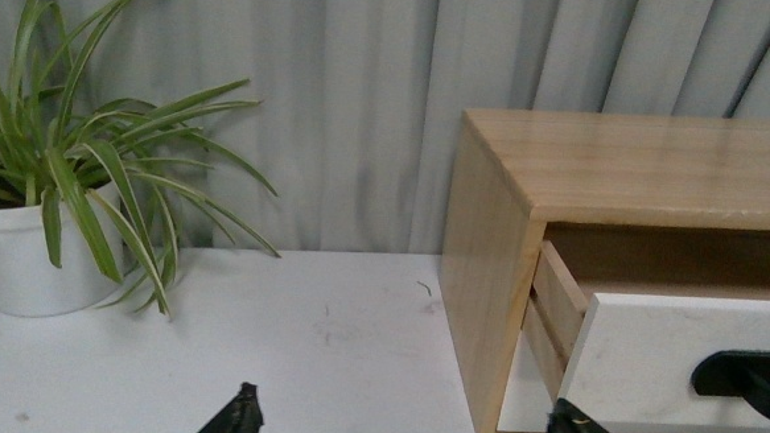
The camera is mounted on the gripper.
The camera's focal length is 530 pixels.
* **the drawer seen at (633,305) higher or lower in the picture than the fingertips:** higher
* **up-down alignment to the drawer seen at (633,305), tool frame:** 2.5 in down
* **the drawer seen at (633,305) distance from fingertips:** 7.5 in
